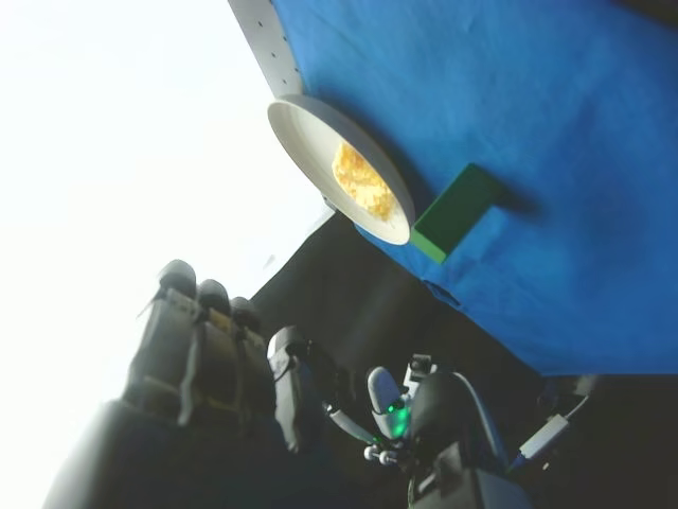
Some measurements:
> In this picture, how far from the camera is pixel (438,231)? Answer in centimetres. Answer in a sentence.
Measured from the camera, pixel (438,231) is 22.5 cm away.
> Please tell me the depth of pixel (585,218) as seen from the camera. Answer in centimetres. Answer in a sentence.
By my estimate, pixel (585,218) is 19.6 cm from the camera.
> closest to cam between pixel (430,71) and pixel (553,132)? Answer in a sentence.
Pixel (430,71) and pixel (553,132) differ in depth, and the closer of them is pixel (553,132).
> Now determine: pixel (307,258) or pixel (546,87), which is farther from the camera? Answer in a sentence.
Checking pixel (307,258) against pixel (546,87), the farther from the camera turns out to be pixel (307,258).
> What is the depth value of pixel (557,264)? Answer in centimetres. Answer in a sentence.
Pixel (557,264) is at a depth of 25.4 cm.
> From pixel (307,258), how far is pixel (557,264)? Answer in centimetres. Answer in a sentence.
distance from pixel (307,258) to pixel (557,264) is roughly 46.4 cm
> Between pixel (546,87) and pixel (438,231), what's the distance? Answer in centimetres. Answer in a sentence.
The Euclidean distance from pixel (546,87) to pixel (438,231) measures 9.5 cm.
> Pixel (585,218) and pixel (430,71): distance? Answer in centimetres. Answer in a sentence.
As the crow flies, pixel (585,218) to pixel (430,71) is 11.6 cm.
